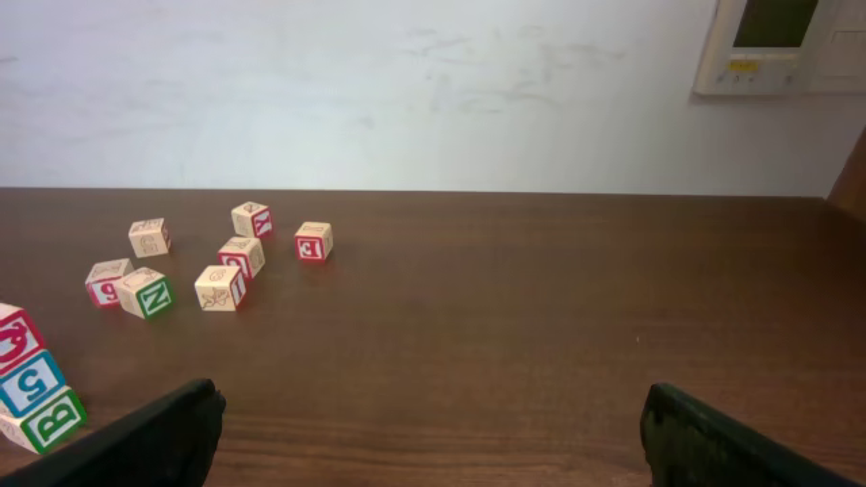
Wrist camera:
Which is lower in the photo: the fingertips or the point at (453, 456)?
In the photo, the point at (453, 456) appears lower than the fingertips.
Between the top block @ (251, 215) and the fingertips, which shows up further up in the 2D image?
The top block @ (251, 215) is further up in the 2D image.
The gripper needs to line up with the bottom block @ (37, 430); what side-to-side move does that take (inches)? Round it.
Looks like 9in left.
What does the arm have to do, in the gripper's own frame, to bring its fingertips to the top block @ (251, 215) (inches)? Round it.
It's 8in left, 4in down and 15in forward in the gripper's frame.
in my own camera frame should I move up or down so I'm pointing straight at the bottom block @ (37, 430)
Looks like down.
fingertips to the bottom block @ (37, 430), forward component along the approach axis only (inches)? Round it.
Close to 5in.
